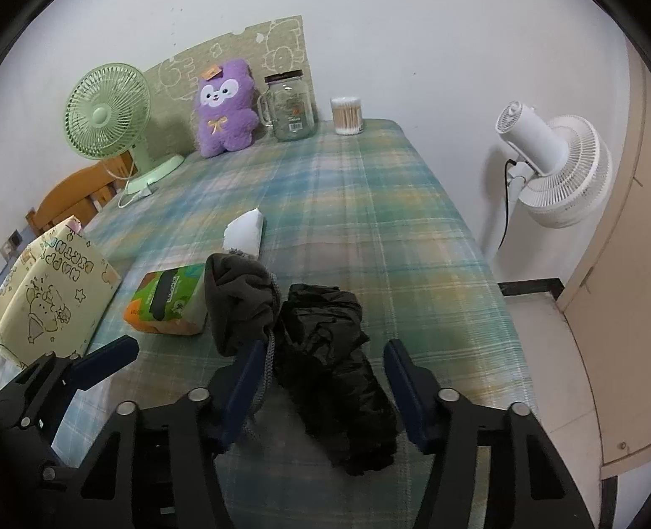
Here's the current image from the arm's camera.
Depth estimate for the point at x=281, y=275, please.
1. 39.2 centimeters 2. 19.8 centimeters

2.

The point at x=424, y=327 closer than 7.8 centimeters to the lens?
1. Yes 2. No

2.

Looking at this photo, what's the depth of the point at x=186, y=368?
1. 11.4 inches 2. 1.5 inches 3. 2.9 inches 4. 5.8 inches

4.

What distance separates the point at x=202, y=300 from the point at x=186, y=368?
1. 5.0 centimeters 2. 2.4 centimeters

1.

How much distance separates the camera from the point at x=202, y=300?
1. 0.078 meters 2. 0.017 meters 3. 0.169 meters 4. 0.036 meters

3.

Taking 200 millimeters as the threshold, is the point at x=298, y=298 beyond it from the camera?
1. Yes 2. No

2.

